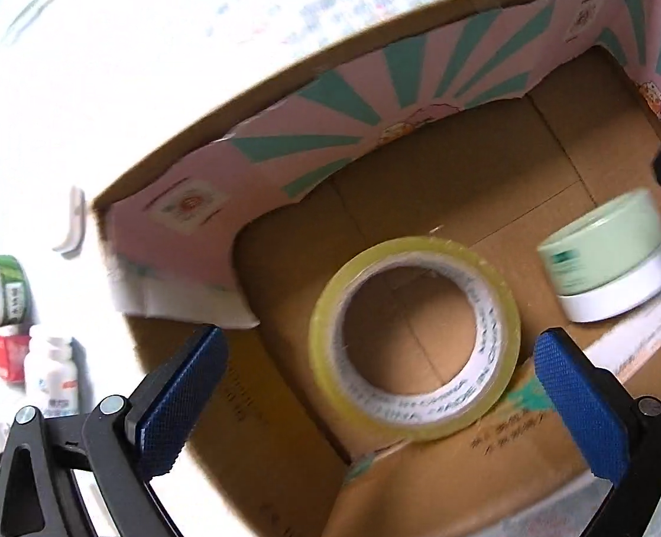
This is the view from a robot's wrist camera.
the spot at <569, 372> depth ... 8 cm
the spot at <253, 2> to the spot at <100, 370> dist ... 31 cm
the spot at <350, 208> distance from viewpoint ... 20 cm
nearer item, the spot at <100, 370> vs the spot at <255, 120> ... The spot at <255, 120>
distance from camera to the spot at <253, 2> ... 23 cm
